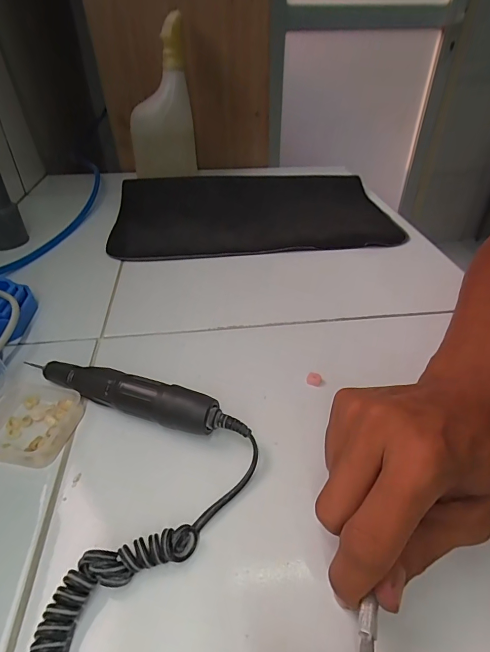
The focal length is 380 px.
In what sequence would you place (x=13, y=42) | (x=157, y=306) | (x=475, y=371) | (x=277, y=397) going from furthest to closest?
(x=13, y=42) > (x=157, y=306) > (x=277, y=397) > (x=475, y=371)

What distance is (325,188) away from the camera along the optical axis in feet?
2.108

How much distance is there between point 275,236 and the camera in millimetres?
491

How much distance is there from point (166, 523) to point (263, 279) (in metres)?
0.332

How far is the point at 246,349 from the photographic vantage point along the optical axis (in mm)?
342

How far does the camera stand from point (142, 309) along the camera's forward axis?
1.542ft

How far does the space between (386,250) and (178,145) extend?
357 mm

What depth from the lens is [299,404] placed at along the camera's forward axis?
11.42 inches

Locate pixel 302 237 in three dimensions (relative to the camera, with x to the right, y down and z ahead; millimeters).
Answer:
(74, -114, 487)

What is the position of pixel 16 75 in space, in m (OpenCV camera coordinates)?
(-0.348, -0.383, 0.580)

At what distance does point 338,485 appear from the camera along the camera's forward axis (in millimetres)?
191

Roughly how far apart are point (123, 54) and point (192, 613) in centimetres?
69.8

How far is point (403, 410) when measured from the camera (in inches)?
7.70

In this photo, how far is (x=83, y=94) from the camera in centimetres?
61.7

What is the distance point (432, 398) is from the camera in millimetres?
213

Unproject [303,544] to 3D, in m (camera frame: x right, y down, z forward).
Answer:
(0.033, 0.121, 0.210)

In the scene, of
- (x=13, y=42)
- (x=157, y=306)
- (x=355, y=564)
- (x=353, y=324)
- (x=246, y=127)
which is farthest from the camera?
(x=246, y=127)

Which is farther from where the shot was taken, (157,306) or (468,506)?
(157,306)

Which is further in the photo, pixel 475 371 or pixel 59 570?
pixel 475 371

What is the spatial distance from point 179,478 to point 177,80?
53.7cm

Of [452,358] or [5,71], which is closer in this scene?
[452,358]

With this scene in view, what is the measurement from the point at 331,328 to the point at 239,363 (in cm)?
10.1

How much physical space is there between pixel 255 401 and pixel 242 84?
1.877ft
